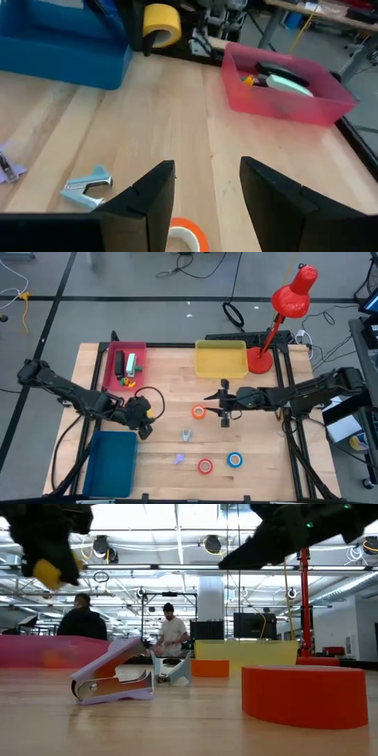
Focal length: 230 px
You point straight at the yellow tape roll at (162, 25) after moving 1 in left and 3 in up.
The forward distance from the fingertips along the approach axis to the yellow tape roll at (162, 25) is 7 in.
